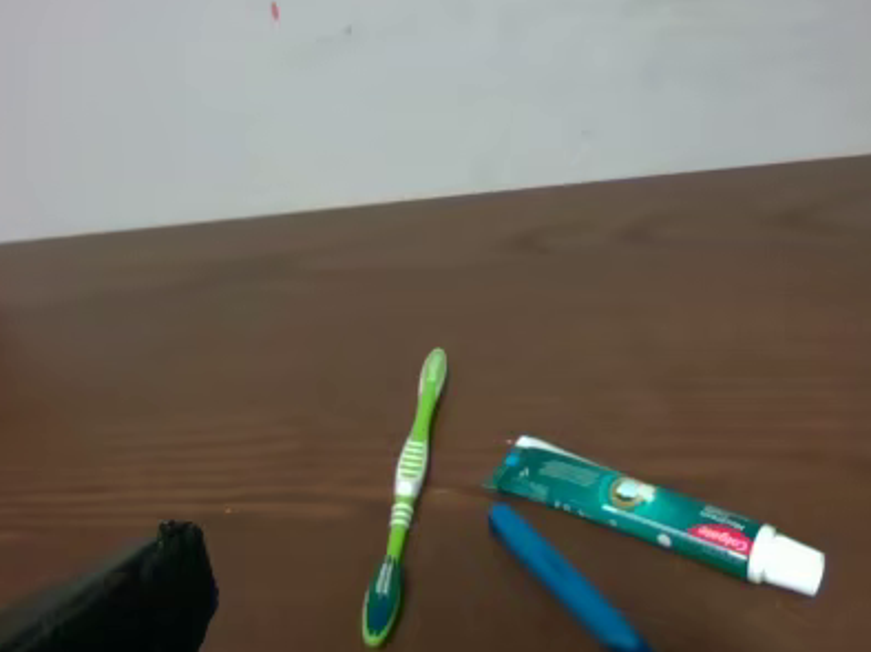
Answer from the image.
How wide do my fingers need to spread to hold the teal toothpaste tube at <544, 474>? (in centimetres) 2.2 cm
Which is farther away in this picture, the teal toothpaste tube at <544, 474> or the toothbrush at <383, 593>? the teal toothpaste tube
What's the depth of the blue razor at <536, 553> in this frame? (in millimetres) 278 mm
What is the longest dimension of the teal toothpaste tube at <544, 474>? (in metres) 0.139 m
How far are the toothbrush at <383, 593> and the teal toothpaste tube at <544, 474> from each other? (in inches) 3.3 in
